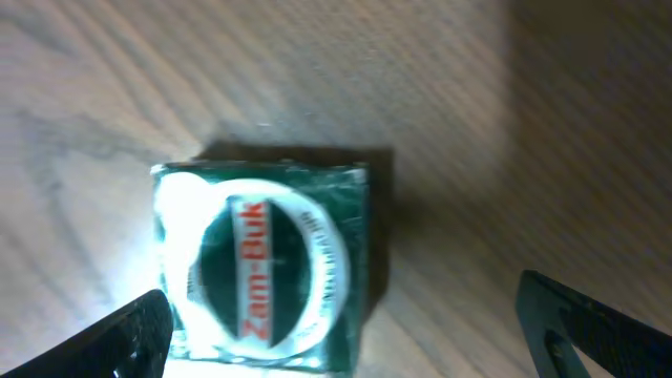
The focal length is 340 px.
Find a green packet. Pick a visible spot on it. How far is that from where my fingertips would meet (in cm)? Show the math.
Where the fingertips would meet: at (332, 312), depth ≈ 9.5 cm
Green packet: at (263, 222), depth ≈ 9.7 cm
Ahead = object depth − fingertip depth = 9.7 − 9.5 = 0.2 cm
Right of the fingertips ≈ -2.0 cm
Down from the fingertips ≈ -2.5 cm
Total distance = √(ahead² + right² + down²) = √(0.2² + (-2.0)² + (-2.5)²) = 3.2 cm
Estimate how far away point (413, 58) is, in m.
0.110
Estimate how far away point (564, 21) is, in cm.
10.4
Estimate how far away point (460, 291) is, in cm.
11.9
